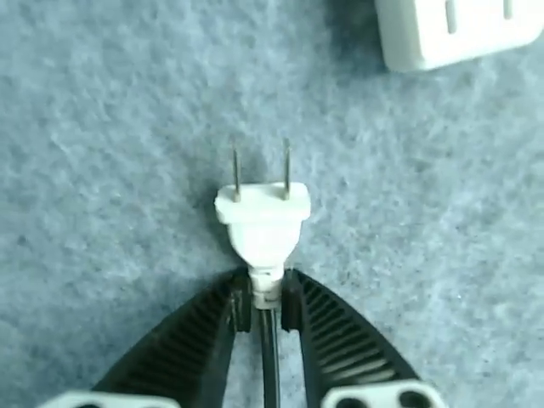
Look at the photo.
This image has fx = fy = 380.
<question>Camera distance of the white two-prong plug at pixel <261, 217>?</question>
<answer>Close to 95 mm.</answer>
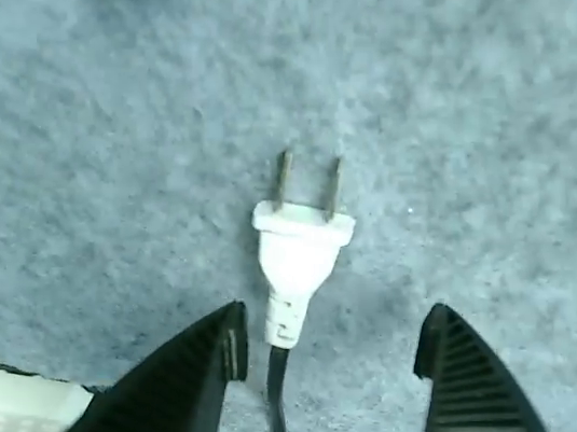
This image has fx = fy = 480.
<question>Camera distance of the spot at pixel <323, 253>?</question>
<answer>Close to 118 mm.</answer>
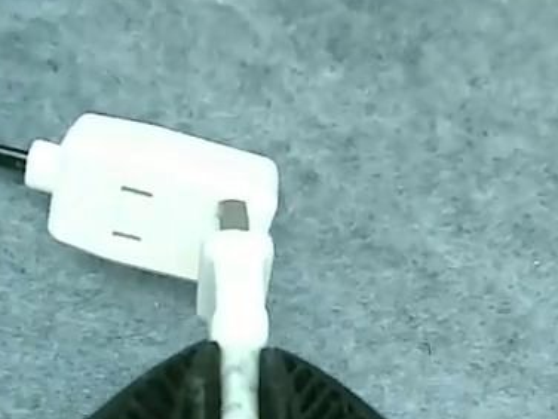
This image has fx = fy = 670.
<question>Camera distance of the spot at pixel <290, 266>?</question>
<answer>Close to 178 mm.</answer>
